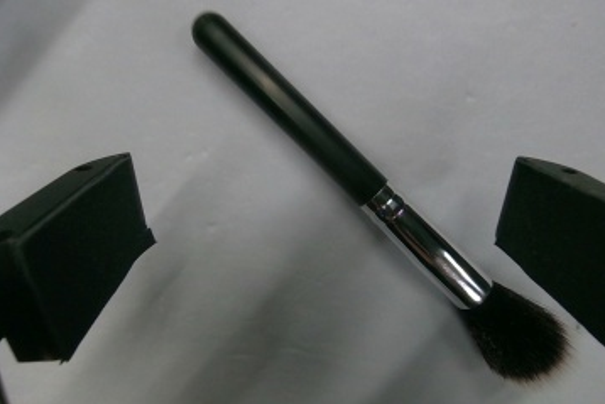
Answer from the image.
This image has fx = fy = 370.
How wide is the dark bristle tuft, for grasping purposes? Roughly is fine.
=> 3 cm
How far from the camera would you say the dark bristle tuft is?
a: 6 cm
b: 12 cm
=> b
